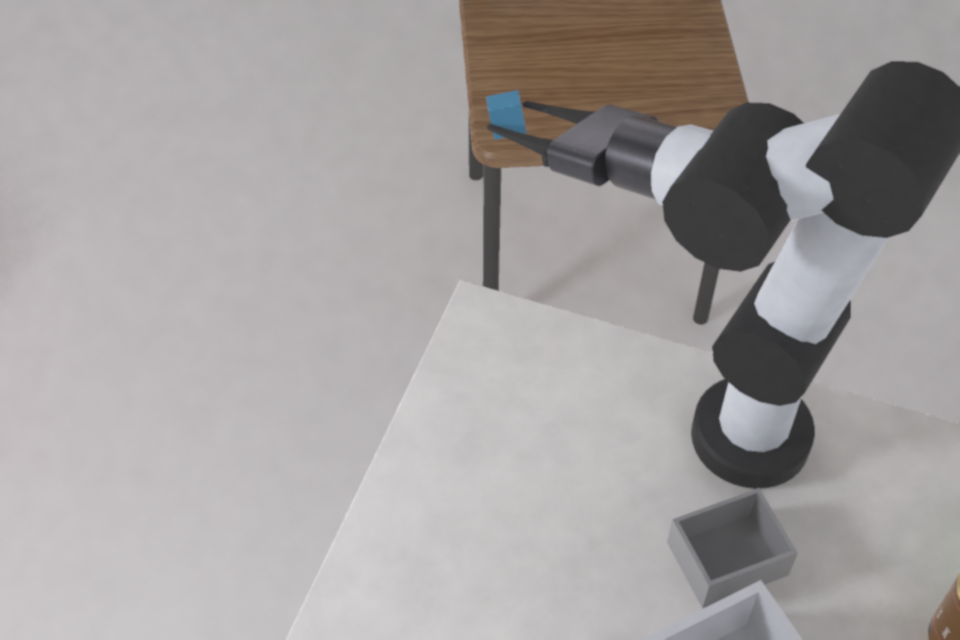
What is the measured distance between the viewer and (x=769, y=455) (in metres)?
1.427

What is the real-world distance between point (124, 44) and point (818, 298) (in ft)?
6.753

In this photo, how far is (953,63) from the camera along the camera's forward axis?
9.355ft

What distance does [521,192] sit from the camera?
2624 millimetres

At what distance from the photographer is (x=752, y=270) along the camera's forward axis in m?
2.507

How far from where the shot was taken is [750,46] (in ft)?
9.456

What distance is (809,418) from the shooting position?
57.32 inches

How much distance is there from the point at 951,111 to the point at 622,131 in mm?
279

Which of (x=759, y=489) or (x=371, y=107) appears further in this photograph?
(x=371, y=107)

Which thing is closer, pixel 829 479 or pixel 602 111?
pixel 602 111

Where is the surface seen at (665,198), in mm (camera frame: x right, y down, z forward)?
(155, -101, 1127)

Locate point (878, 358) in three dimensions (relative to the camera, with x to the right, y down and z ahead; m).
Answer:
(0.703, 0.068, 2.385)

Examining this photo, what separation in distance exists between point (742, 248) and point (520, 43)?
3.813 feet

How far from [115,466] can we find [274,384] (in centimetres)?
29.9

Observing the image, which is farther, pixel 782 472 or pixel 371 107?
pixel 371 107

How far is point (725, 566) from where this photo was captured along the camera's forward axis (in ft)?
4.541

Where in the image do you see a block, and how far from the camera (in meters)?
(506, 112), 1.315 meters

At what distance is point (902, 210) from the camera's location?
105.7 cm
